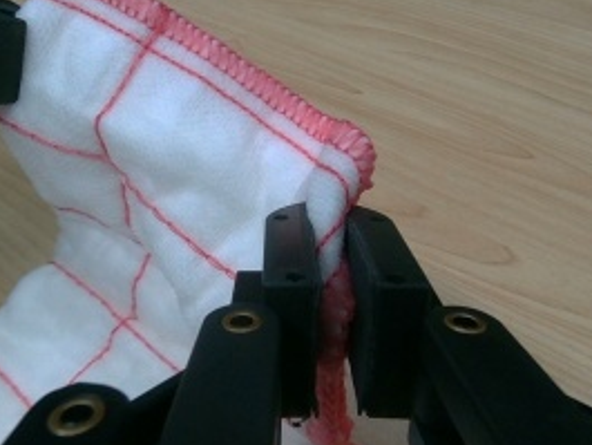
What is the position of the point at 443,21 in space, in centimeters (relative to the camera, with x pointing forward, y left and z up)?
(32.8, -9.8, 13.4)

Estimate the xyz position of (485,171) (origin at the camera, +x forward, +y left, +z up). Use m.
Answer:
(0.237, -0.091, 0.025)

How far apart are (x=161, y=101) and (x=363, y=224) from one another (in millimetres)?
52

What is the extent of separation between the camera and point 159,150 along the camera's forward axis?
0.107 metres

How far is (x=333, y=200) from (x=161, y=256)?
5.4cm

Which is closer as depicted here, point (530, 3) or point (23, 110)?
point (23, 110)

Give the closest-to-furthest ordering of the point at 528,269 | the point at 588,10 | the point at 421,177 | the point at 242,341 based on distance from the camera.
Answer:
the point at 242,341 → the point at 528,269 → the point at 421,177 → the point at 588,10

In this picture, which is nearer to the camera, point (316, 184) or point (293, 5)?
point (316, 184)

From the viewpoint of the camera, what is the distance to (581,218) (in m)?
0.216

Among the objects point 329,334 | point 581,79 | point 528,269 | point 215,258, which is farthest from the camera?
point 581,79

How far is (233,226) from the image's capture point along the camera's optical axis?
0.370ft

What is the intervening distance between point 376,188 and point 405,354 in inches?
6.38

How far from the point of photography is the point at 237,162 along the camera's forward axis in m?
0.105

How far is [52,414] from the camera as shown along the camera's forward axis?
57 mm

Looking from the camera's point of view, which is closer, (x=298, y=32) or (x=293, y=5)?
(x=298, y=32)

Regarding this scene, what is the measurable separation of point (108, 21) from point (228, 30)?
9.89 inches

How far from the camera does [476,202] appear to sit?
0.739 feet

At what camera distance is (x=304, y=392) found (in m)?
0.079

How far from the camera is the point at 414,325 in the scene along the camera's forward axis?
77mm

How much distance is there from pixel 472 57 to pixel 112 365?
264 mm

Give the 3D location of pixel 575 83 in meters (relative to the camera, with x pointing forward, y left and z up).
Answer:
(0.276, -0.155, 0.077)

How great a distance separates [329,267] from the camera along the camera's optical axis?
95 millimetres

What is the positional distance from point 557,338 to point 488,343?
0.446 feet
